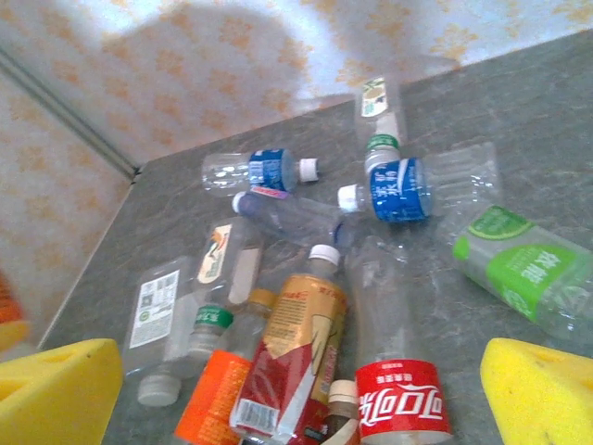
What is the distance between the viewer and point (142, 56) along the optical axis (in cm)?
60.5

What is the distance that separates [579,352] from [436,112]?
321mm

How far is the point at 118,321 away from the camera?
1.717ft

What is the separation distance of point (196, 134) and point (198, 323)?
0.456 metres

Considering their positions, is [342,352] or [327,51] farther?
[327,51]

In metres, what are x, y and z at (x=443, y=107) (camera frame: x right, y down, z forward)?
(0.188, -0.148, 0.474)

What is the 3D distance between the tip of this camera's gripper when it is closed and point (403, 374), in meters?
0.185

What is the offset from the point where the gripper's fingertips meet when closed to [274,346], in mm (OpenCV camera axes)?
(-22, 71, 211)

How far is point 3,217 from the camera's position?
63.1cm

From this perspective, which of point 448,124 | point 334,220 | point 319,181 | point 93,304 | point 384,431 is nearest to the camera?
point 384,431

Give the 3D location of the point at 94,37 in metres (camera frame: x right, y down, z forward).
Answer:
(-0.341, -0.302, 0.595)

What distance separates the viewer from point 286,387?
280 mm

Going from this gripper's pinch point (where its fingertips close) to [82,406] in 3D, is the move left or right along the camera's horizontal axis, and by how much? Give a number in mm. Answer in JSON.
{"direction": "left", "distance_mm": 48}

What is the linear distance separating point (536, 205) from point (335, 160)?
0.254 m

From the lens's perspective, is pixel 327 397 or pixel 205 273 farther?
pixel 205 273

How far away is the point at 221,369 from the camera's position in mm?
322

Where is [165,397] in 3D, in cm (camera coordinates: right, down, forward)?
(-14.0, 18.5, 37.3)

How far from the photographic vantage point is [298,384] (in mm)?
280

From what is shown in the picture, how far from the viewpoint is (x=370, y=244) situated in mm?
335

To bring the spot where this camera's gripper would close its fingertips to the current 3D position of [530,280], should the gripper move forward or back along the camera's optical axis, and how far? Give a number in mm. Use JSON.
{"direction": "forward", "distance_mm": 158}

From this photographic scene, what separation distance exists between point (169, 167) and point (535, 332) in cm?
67.5

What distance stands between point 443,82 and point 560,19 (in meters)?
0.144

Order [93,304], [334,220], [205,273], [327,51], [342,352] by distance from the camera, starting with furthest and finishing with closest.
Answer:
1. [93,304]
2. [327,51]
3. [205,273]
4. [334,220]
5. [342,352]

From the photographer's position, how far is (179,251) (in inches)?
21.77

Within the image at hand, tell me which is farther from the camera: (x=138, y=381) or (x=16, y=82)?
(x=16, y=82)

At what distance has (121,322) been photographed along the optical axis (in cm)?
51.8

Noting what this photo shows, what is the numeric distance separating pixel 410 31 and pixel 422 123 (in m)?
0.130
